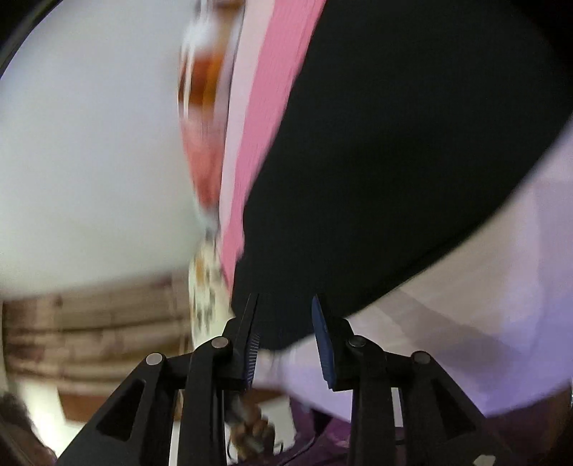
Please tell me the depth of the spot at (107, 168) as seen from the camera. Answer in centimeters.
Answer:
Around 57.8 cm
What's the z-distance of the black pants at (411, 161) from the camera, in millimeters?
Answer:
Around 99 mm
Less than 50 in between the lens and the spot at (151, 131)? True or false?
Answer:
True
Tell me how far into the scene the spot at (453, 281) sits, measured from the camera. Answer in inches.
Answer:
Around 3.4 in
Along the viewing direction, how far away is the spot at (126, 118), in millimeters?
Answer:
Around 475 mm
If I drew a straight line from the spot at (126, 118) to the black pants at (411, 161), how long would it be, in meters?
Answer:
Around 0.768 m
